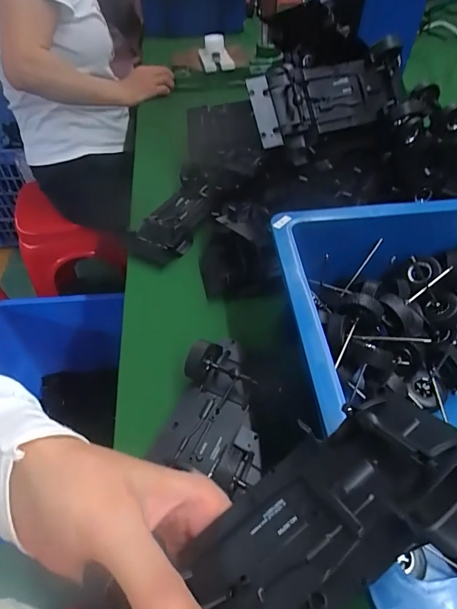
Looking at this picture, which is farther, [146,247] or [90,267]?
[90,267]

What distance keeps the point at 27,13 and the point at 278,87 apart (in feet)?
2.190

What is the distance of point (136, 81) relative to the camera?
0.844 metres

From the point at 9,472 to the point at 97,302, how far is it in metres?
0.879

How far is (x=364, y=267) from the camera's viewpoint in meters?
0.402

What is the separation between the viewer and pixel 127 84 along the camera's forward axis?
849 millimetres

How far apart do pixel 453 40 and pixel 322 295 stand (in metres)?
1.052

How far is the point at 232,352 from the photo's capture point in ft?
1.306

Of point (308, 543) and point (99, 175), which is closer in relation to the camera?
point (308, 543)

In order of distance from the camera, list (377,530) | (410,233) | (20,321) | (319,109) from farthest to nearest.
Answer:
1. (20,321)
2. (319,109)
3. (410,233)
4. (377,530)

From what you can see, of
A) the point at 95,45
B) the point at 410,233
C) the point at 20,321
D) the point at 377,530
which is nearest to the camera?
the point at 377,530

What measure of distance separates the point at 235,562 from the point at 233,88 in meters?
0.925

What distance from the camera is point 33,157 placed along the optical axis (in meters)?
0.918

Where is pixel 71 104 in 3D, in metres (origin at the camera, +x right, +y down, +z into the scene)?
(-0.330, -0.420, 0.831)

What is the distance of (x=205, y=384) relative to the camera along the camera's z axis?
0.368m

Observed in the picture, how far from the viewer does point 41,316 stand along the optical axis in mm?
1034

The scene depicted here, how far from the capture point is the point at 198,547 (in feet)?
0.600

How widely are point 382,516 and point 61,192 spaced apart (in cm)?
101.6

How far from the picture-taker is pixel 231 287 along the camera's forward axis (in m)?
0.454

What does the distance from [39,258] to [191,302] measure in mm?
792

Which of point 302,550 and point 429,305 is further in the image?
point 429,305

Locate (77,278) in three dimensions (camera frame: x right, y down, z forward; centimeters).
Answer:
(-59.8, -10.5, 156.6)

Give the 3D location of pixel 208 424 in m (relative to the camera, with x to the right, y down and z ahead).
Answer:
(-0.017, 0.103, 0.339)
